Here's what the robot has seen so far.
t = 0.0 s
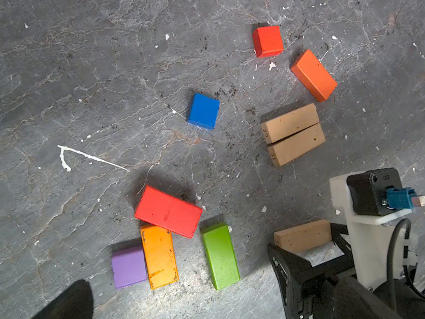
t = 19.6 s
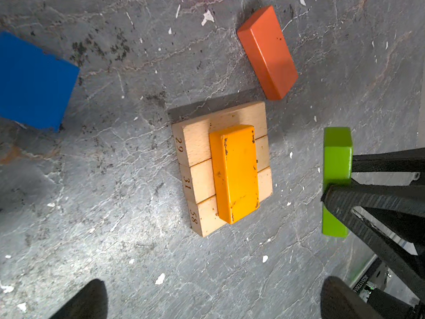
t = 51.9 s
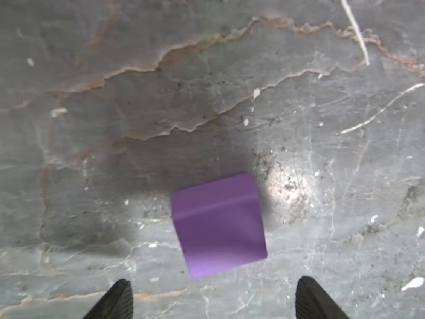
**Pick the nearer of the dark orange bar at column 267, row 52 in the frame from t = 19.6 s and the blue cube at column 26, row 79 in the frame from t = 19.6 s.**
The nearer one is the blue cube.

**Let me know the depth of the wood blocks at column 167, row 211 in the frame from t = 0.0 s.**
Approximately 0.246 meters.

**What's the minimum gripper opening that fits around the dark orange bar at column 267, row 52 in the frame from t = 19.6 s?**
It measures about 0.033 meters.

